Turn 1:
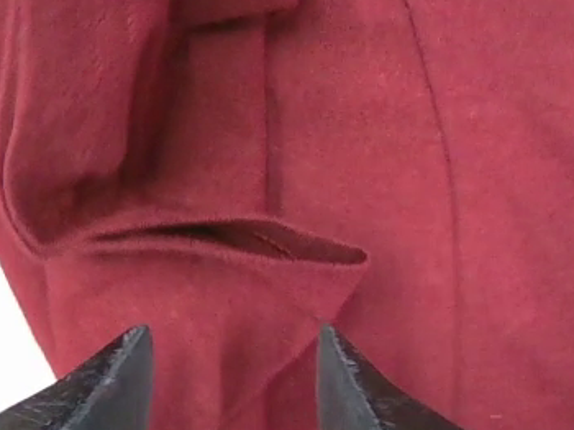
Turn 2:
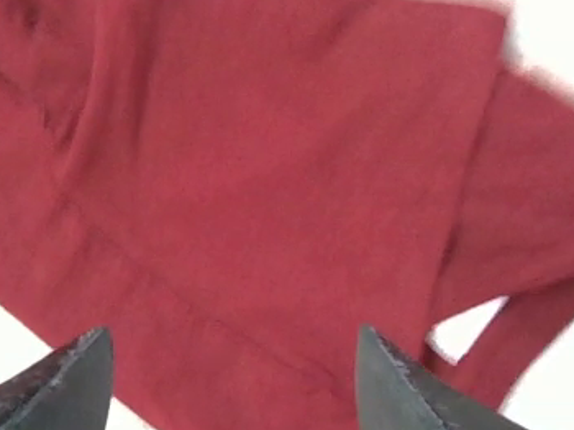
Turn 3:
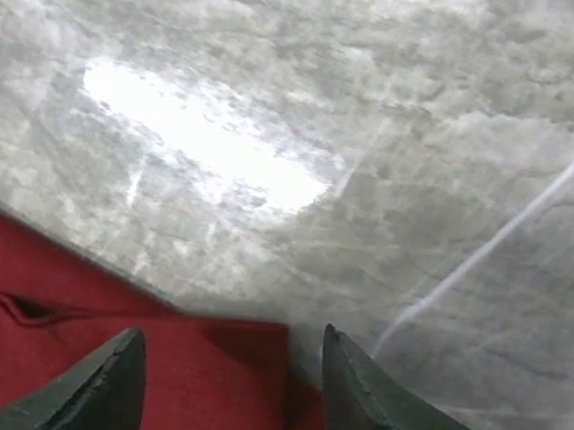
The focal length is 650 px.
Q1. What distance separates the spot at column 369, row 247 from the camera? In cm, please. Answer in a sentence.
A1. The depth is 14.7 cm.

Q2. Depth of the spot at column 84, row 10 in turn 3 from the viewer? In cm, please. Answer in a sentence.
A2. It's 16.1 cm away.

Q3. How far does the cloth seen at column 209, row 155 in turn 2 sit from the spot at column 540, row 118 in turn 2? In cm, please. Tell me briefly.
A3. roughly 13.4 cm

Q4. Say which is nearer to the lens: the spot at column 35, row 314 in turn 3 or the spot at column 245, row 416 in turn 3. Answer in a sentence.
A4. That would be the spot at column 245, row 416 in turn 3.

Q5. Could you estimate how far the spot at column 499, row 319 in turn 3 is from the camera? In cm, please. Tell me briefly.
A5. Around 14.0 cm.

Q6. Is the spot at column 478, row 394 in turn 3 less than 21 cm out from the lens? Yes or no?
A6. Yes

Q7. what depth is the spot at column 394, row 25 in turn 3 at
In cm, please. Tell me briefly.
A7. Somewhere near 13.2 cm.

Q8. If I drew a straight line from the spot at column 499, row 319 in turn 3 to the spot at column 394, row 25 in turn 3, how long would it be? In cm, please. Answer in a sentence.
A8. It's about 6.5 cm.

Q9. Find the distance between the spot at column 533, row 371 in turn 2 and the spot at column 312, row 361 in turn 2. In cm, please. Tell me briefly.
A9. 9.4 cm

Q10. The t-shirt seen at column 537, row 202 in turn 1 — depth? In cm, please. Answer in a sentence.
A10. The camera is 19.0 cm from the t-shirt seen at column 537, row 202 in turn 1.

